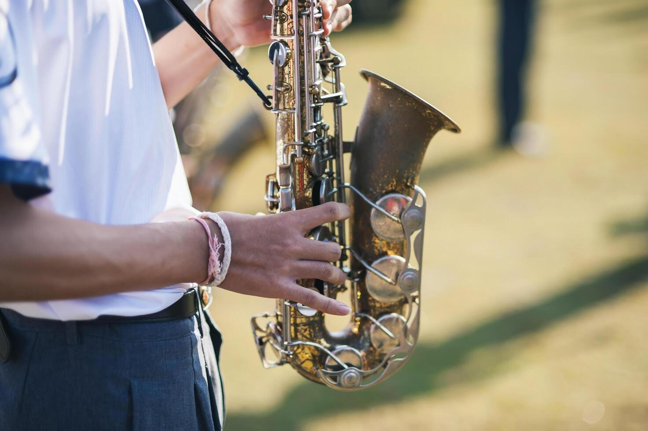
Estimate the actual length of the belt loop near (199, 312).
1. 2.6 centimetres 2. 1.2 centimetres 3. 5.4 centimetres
3. 5.4 centimetres
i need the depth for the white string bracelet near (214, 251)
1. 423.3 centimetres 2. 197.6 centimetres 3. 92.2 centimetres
3. 92.2 centimetres
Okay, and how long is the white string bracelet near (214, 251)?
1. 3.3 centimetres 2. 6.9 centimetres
2. 6.9 centimetres
